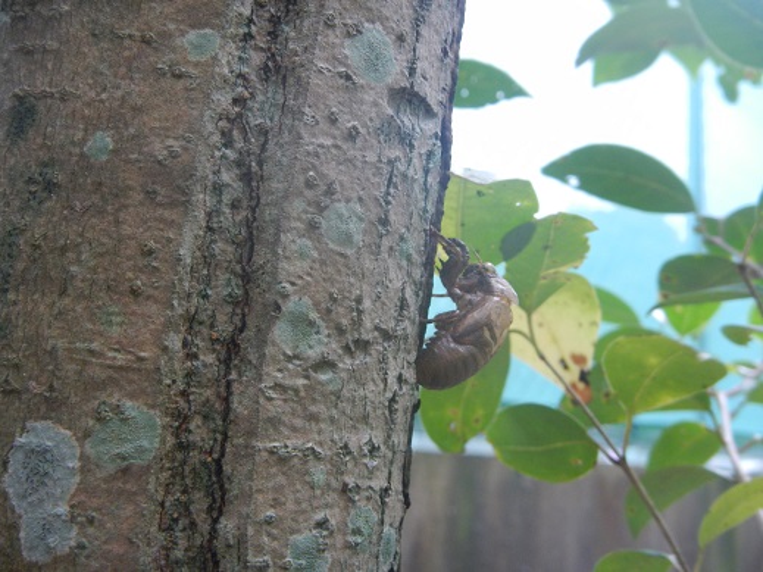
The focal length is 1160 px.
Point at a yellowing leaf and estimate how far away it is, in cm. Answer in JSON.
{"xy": [560, 331], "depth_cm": 29.7}
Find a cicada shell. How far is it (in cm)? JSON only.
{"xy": [466, 321], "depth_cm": 25.3}
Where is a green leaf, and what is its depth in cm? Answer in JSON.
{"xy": [622, 178], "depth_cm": 30.1}
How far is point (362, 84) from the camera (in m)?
0.190
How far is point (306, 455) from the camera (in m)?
0.180
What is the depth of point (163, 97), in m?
0.182
